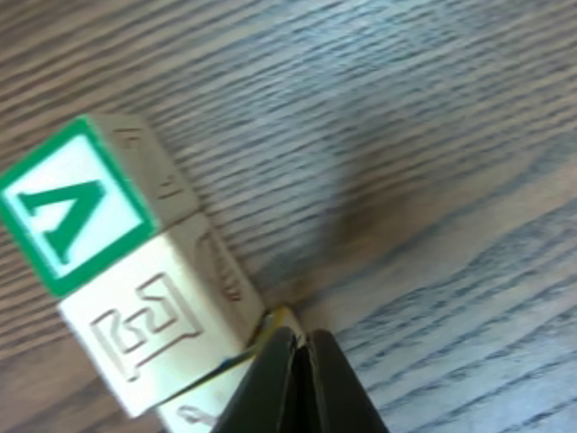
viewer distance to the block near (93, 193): 11 cm
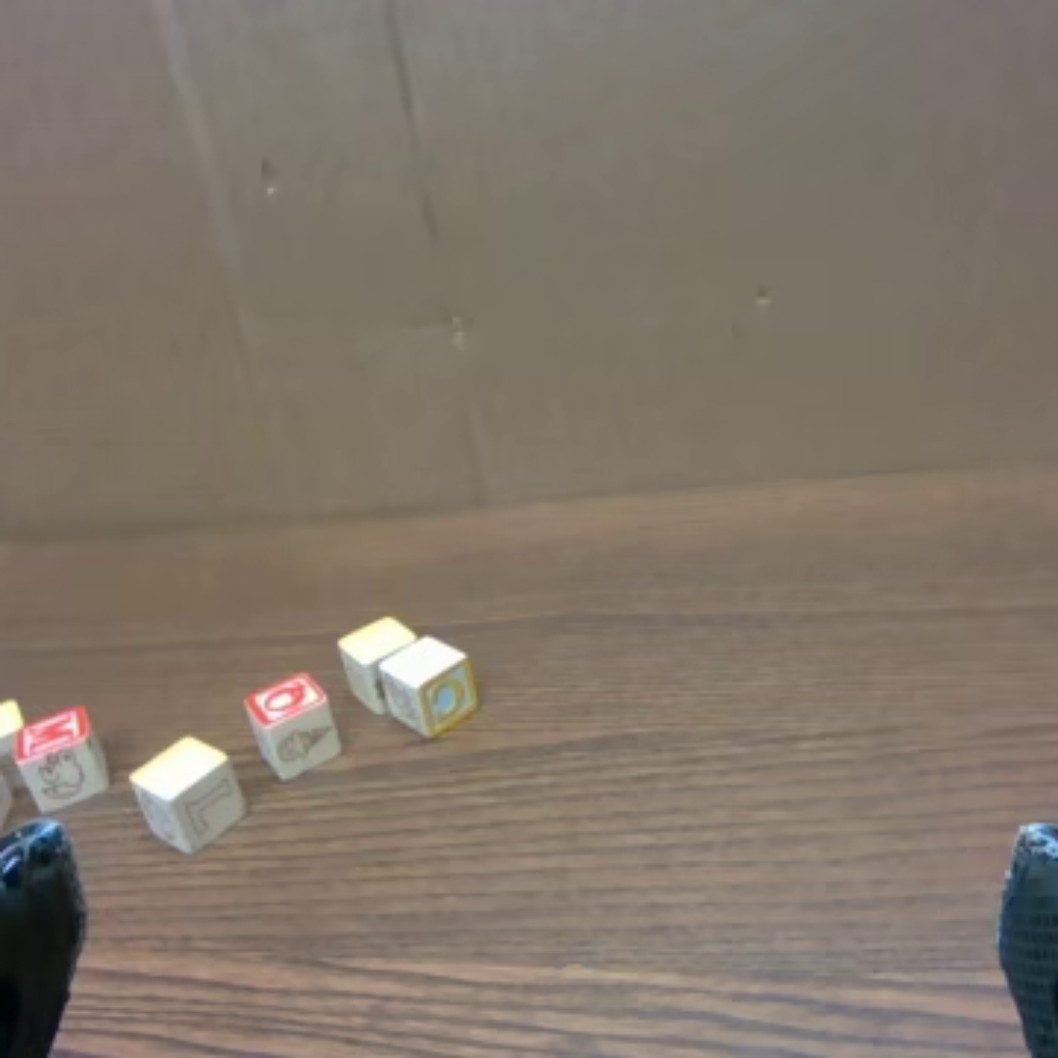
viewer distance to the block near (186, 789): 38 cm
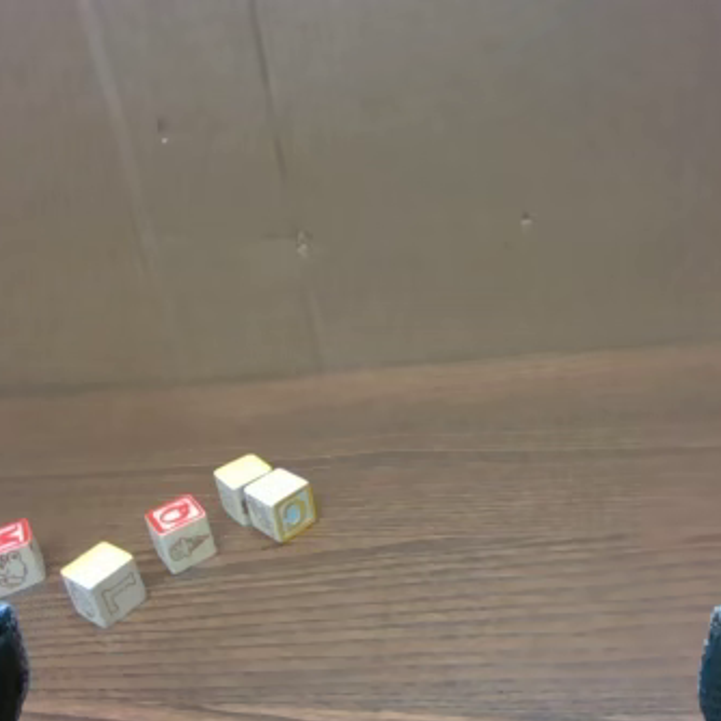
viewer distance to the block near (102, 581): 38 cm
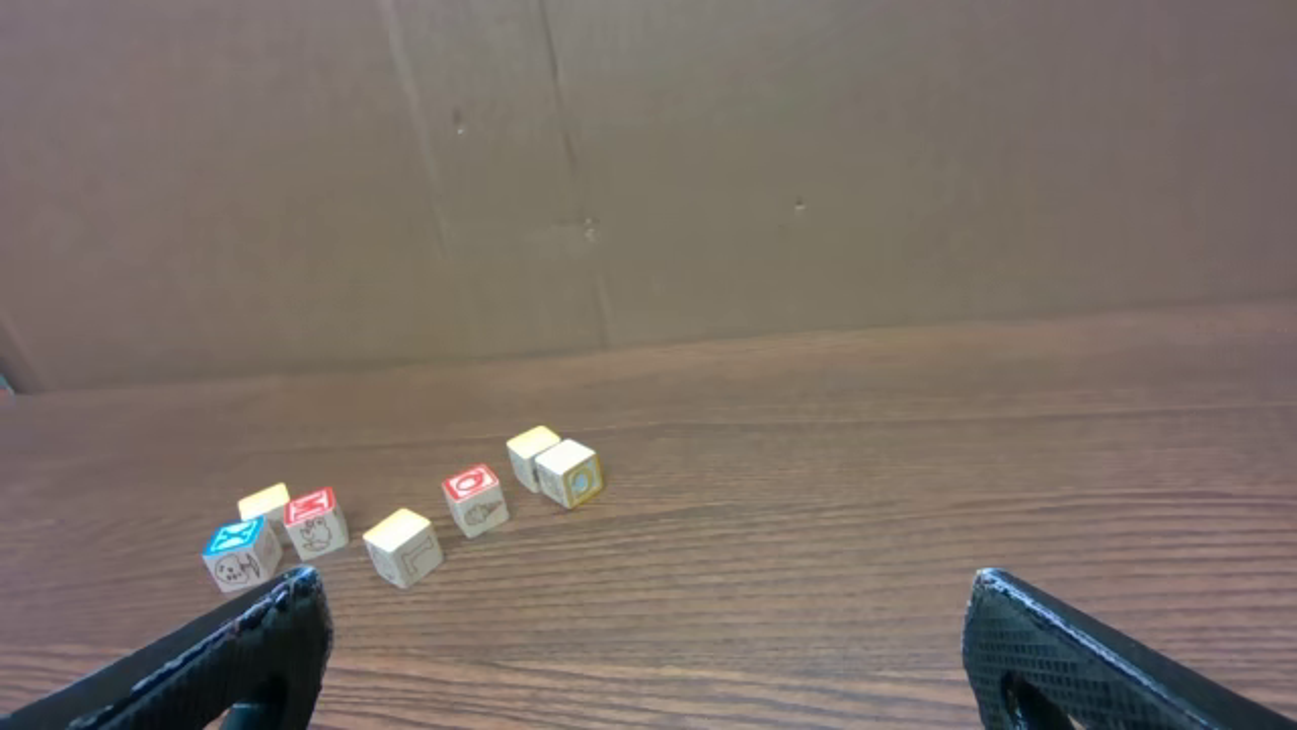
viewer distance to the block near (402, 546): 38 cm
